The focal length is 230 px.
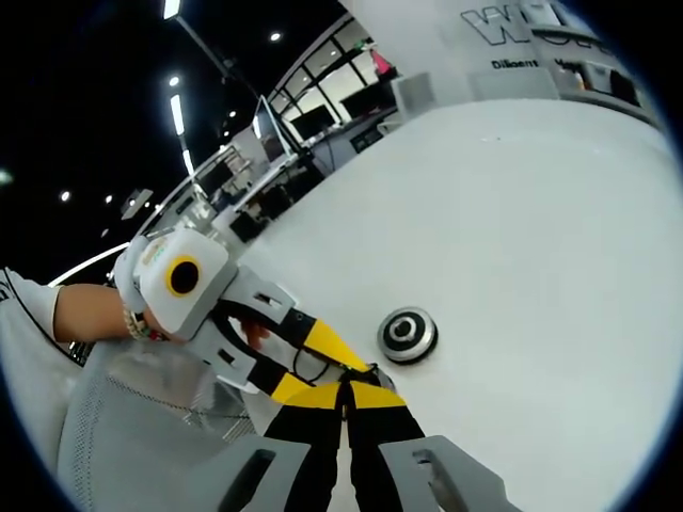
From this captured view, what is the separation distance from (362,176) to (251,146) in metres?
5.257

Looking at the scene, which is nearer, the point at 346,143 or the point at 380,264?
the point at 380,264

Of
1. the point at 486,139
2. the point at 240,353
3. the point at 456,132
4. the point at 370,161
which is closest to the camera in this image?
the point at 240,353

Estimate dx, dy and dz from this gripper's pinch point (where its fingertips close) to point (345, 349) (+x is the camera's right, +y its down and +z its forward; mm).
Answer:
(-3, -12, 13)

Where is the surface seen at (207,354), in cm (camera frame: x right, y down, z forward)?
(-10.1, 6.1, 13.6)

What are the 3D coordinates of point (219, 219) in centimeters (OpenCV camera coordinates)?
(-211.1, -89.0, 331.7)

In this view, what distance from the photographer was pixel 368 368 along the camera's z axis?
135 millimetres

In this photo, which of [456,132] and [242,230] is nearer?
[456,132]

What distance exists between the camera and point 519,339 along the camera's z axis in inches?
4.39

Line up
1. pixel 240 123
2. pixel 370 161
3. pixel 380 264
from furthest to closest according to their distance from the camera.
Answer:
pixel 240 123 > pixel 370 161 > pixel 380 264

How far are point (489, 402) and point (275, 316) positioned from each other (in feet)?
0.498

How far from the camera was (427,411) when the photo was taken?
116mm

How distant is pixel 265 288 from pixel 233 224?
152.81 inches

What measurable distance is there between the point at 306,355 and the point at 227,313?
84mm

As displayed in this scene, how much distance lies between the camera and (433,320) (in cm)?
16.1

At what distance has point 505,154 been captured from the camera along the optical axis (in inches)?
10.45

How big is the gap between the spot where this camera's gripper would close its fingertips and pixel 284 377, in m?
0.042

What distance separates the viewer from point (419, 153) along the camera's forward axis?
1.433 feet

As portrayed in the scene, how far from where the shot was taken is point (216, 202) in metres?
3.363

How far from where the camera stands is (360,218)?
13.61 inches

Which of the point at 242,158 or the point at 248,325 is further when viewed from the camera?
the point at 242,158

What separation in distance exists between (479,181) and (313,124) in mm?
2723

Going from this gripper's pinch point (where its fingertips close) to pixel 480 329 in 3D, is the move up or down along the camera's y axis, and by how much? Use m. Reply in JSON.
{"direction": "up", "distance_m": 0.021}

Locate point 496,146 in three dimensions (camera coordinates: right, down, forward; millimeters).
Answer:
(278, -229, 294)

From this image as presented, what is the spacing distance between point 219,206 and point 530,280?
13.806 ft

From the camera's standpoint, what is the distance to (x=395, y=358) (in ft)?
0.459

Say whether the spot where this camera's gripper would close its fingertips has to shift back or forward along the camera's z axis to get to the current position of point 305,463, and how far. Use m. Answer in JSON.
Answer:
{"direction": "back", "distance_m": 0.082}
